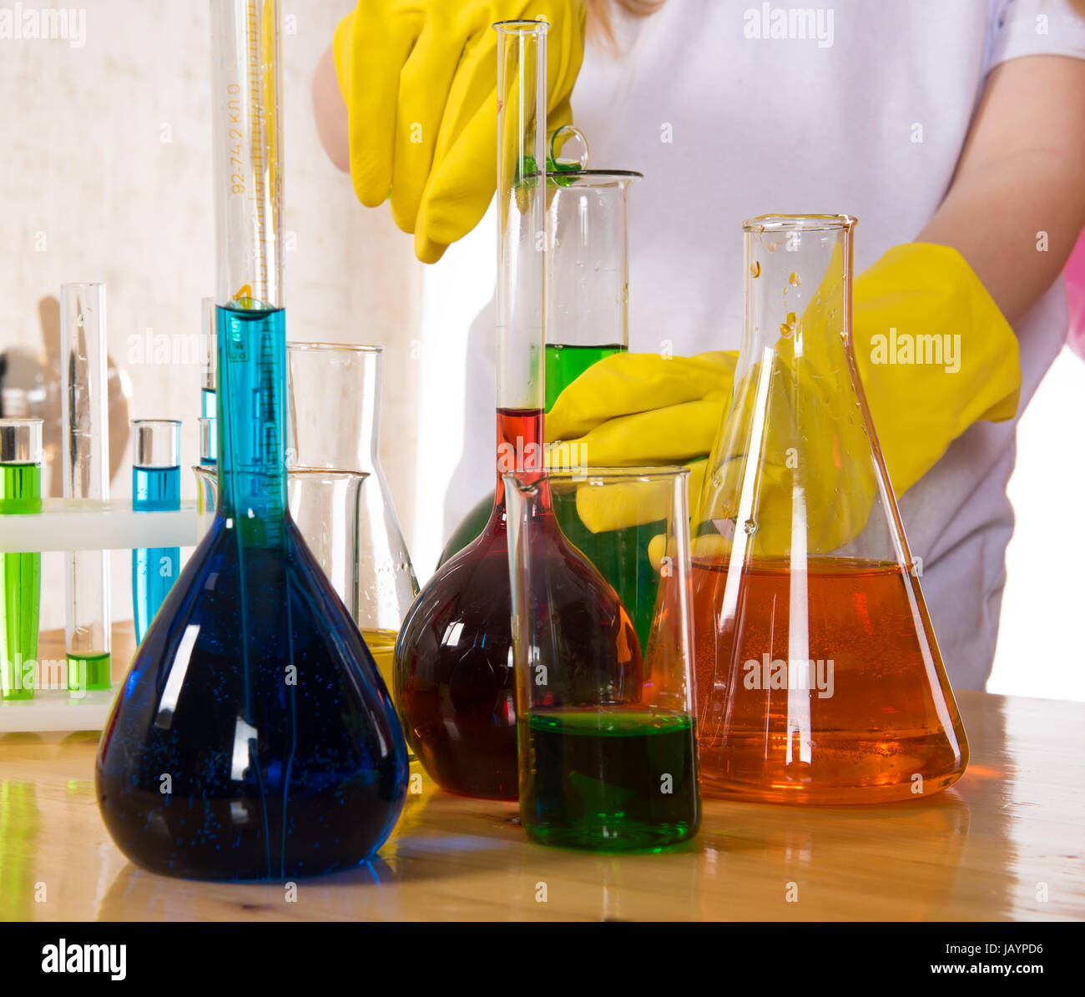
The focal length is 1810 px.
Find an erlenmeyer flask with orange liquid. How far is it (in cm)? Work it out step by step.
Location: (809, 562)
Opposite edges: (779, 219), (831, 801)
Size in the image = √((831 − 779)² + (801 − 219)²) = 584 px
Physical size ≈ 19.0 cm
Depth = focal length × physical size / size in the image = 1810 × 19.0 / 584 = 58.9 cm
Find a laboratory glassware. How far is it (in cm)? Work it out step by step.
Location: (476, 580)
Opposite edges: (466, 791), (542, 26)
Size in the image = √((542 − 466)² + (791 − 26)²) = 769 px
Physical size ≈ 24.7 cm
Depth = focal length × physical size / size in the image = 1810 × 24.7 / 769 = 58.1 cm
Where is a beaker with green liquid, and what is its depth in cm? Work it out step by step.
Location: (573, 679)
Opposite edges: (592, 468), (612, 848)
Size in the image = √((612 − 592)² + (848 − 468)²) = 381 px
Physical size ≈ 11.4 cm
Depth = focal length × physical size / size in the image = 1810 × 11.4 / 381 = 54.2 cm
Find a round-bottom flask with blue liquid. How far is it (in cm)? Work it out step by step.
Location: (252, 677)
Opposite edges: (252, 877), (256, 308)
Size in the image = √((256 − 252)² + (877 − 308)²) = 569 px
Physical size ≈ 15.8 cm
Depth = focal length × physical size / size in the image = 1810 × 15.8 / 569 = 50.3 cm
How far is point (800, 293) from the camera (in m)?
0.596
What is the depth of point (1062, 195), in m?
1.048
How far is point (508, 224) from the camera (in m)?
0.582
